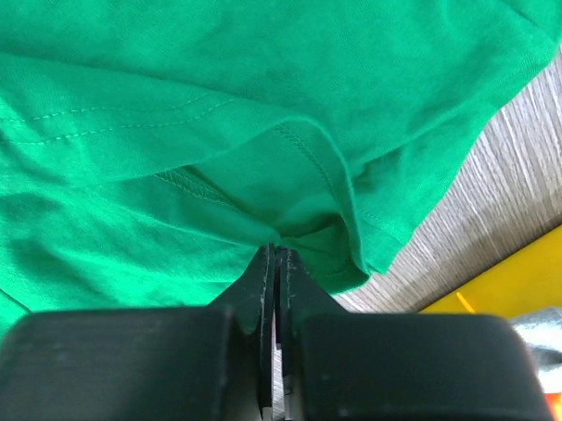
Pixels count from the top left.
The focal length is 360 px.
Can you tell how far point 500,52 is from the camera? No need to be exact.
Close to 5 inches.
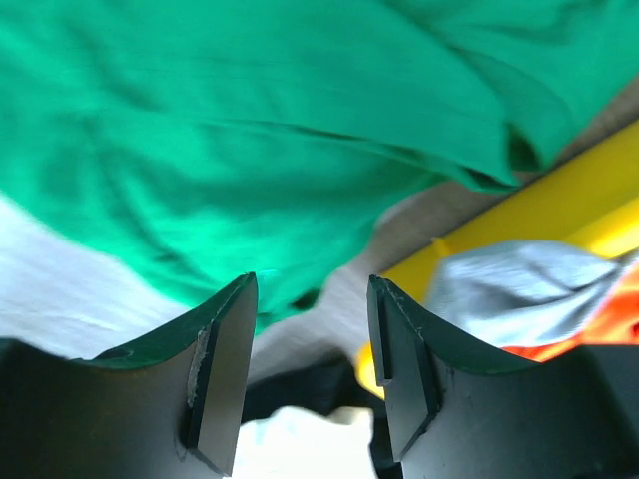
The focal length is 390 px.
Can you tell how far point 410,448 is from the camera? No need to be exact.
Close to 4 inches.
